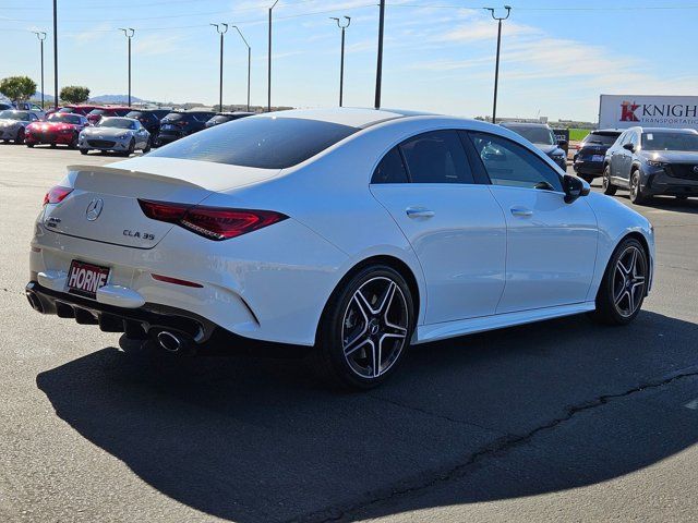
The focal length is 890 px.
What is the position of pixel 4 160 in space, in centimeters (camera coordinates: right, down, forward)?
(-976, -286, 2530)

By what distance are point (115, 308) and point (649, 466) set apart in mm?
2686

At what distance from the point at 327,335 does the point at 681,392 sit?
7.09ft

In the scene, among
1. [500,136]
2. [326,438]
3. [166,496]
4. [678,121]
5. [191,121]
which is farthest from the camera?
[678,121]

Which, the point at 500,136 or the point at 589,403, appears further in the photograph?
the point at 500,136

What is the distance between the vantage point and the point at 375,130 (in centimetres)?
522

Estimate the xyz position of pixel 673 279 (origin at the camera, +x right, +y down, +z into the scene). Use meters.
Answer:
(3.36, 0.19, 9.24)

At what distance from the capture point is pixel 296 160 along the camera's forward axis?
483 centimetres

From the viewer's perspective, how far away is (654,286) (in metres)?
8.82

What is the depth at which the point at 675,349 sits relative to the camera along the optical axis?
6.27 metres

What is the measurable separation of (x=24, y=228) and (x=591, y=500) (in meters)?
8.70

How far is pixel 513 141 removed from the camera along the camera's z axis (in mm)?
6164

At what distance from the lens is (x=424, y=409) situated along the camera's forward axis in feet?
15.5

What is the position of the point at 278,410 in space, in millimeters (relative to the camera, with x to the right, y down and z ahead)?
(-362, 767, 4594)

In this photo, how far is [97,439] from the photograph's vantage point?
405 centimetres

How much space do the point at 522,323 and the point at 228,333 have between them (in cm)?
245

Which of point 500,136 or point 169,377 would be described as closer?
point 169,377

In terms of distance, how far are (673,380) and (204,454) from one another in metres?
3.05

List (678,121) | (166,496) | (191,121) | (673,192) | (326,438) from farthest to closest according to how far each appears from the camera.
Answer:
(678,121) > (191,121) > (673,192) > (326,438) > (166,496)

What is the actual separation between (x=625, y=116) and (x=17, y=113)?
3516cm

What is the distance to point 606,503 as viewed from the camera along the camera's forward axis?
362 centimetres

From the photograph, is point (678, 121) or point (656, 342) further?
point (678, 121)

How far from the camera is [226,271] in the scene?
14.0 ft
